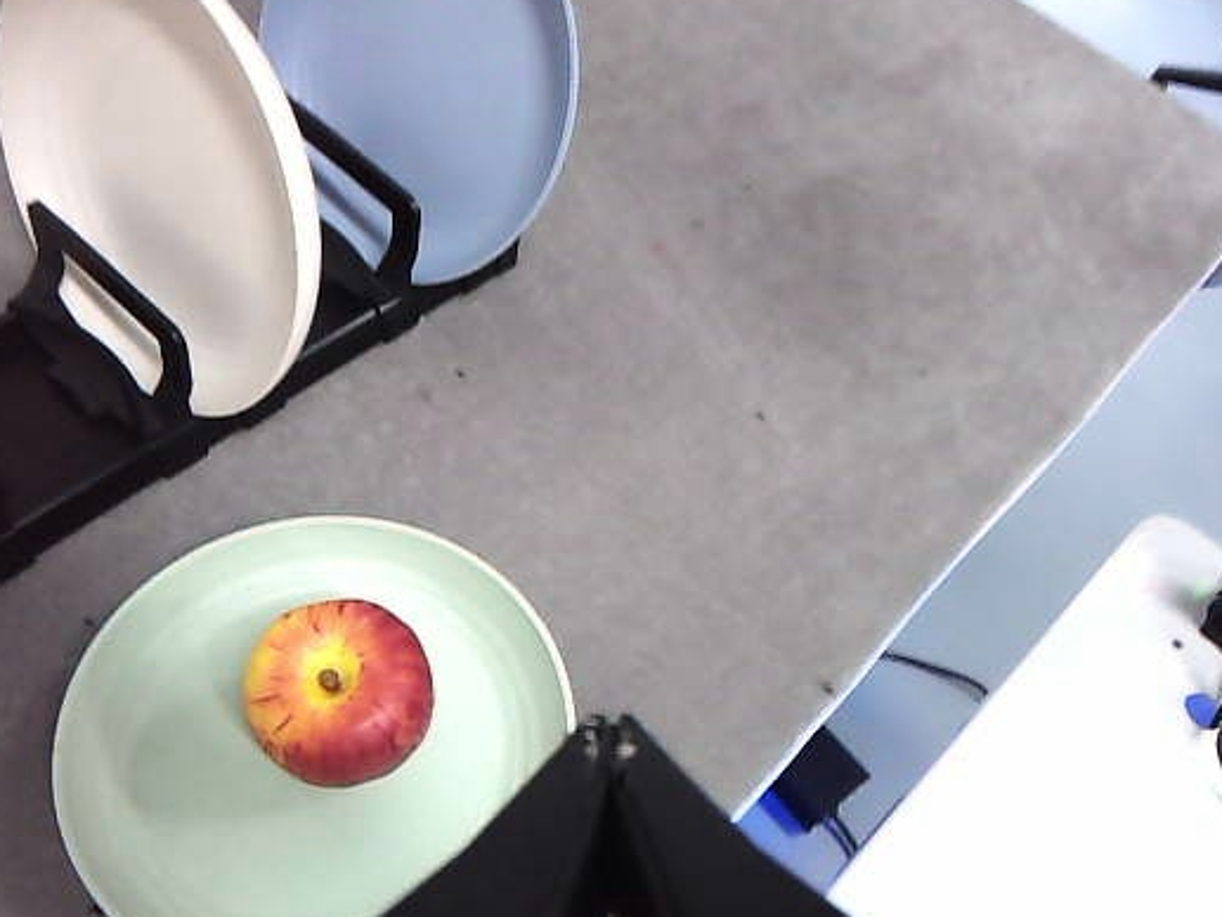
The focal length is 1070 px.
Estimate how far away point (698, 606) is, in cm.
51.9
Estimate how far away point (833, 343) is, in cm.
62.7
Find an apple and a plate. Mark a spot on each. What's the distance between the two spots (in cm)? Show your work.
Apple: pixel (336, 691), depth ≈ 39.7 cm
Plate: pixel (169, 844), depth ≈ 41.6 cm
Gap across the image ≈ 9.3 cm
Depth gap = 41.6 - 39.7 = 1.9 cm
Distance = √(gap across the image² + depth gap²) = √(9.3² + 1.9²) = 9.5 cm
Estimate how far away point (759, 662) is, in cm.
50.9
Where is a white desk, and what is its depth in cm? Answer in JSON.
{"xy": [1090, 795], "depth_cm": 50.3}
